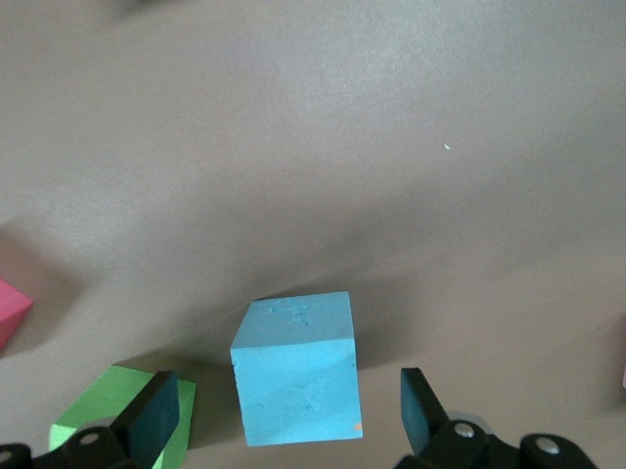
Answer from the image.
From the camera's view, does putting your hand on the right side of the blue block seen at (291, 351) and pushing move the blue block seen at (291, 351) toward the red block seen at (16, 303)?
yes
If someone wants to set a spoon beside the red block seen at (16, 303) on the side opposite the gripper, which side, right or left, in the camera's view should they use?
left
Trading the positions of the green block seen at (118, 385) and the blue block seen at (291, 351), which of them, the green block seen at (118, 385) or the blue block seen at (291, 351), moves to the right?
the green block
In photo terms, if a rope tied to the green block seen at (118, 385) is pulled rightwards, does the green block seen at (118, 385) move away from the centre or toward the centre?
toward the centre
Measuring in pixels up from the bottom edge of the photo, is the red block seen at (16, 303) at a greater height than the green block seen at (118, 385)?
yes
